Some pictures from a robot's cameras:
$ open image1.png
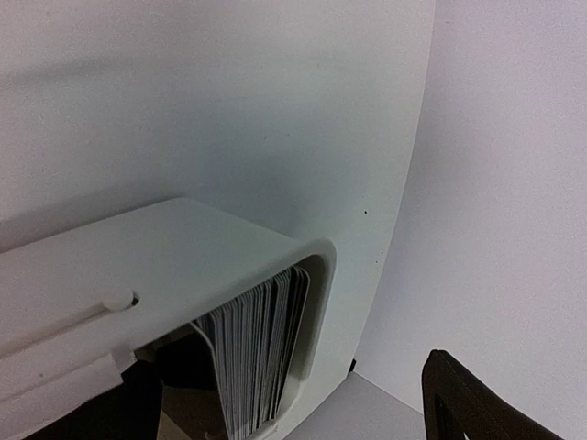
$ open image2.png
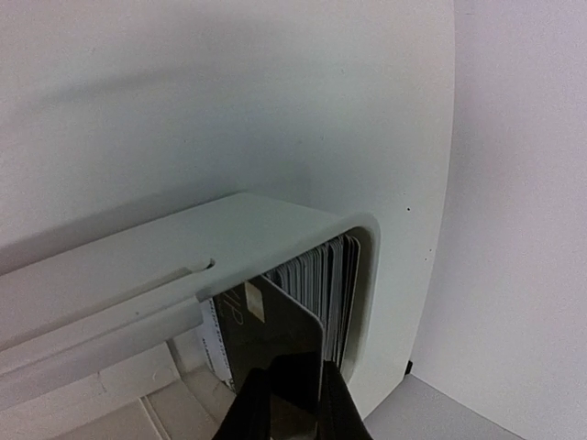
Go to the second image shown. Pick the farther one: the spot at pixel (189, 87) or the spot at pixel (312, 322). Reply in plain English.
It would be the spot at pixel (189, 87).
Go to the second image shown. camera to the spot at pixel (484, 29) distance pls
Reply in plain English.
Around 230mm.
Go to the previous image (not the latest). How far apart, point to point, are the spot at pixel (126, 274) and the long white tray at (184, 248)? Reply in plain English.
That's roughly 19mm.
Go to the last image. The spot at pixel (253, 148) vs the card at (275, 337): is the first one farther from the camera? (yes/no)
yes
